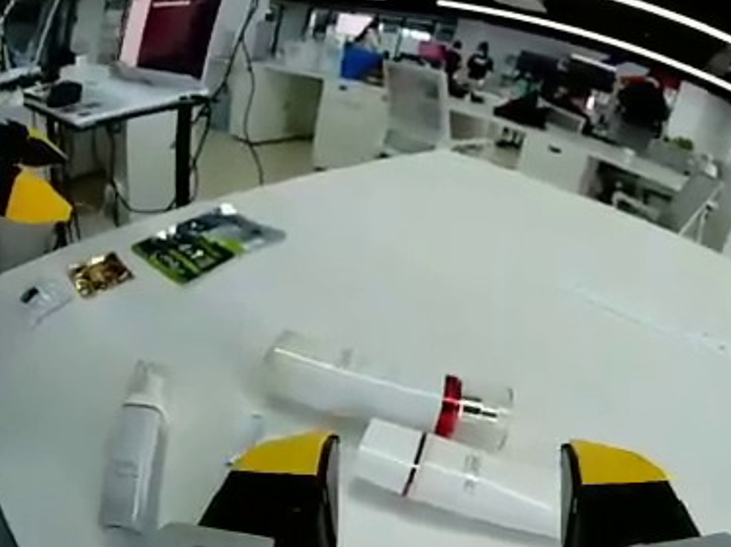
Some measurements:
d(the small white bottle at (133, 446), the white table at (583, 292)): 20.2 inches
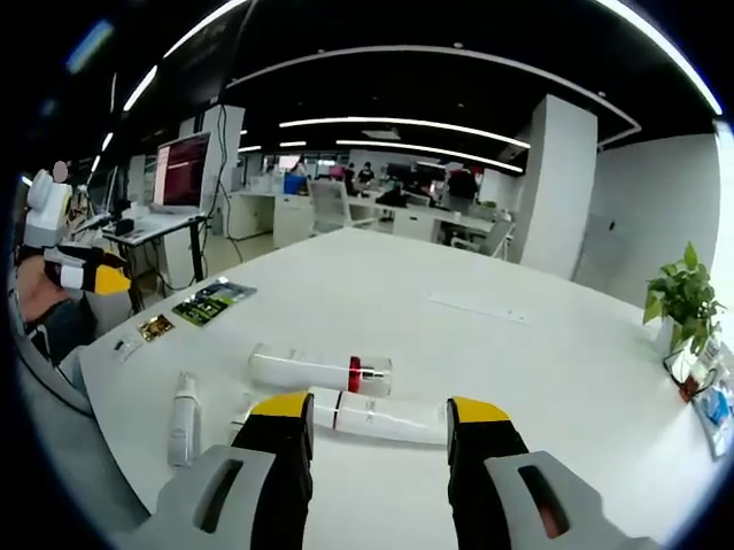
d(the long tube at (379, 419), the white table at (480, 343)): 10.1 inches
